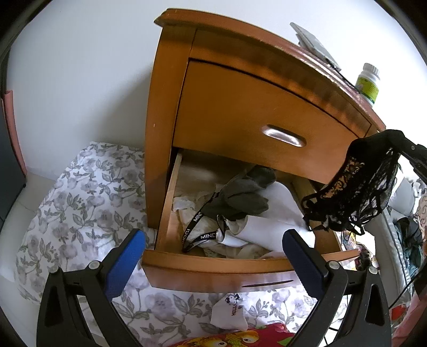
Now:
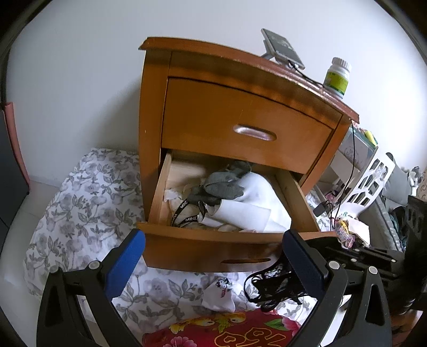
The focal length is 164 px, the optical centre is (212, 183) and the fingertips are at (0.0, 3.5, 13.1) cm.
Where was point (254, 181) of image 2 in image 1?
[278, 192]
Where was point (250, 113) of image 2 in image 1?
[282, 113]
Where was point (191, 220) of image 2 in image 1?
[207, 237]
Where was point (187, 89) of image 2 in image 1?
[211, 76]
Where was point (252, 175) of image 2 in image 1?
[276, 185]
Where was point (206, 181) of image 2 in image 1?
[225, 189]
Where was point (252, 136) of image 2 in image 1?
[281, 140]
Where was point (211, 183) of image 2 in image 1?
[233, 194]
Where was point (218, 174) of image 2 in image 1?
[239, 182]
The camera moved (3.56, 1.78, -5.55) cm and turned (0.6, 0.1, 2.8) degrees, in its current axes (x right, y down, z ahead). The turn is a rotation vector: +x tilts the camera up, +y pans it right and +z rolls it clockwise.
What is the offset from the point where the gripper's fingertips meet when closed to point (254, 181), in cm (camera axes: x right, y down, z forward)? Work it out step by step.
In image 1: (278, 192)
Lens distortion: too large to triangulate
Estimated depth: about 36.0 cm
Right of the camera = (x - centre x) * depth / focal length = (254 - 212) * 36.0 / 164 = 9.2 cm
Down from the camera = (y - centre y) * depth / focal length = (181 - 183) * 36.0 / 164 = -0.4 cm
Offset = (right, down, depth) - fingertips = (9.2, -0.4, 36.0) - (0.0, 3.5, 13.1) = (9.2, -3.9, 22.9) cm
Between the fingers? no
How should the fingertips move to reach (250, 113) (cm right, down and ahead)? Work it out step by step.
In image 1: (282, 113)
Lens distortion: too large to triangulate
Estimated depth: about 28.6 cm
Right of the camera: about 7.1 cm
Down from the camera: about -13.4 cm
Offset = (right, down, depth) - fingertips = (7.1, -13.4, 28.6) - (0.0, 3.5, 13.1) = (7.1, -16.9, 15.5) cm
Between the fingers? no
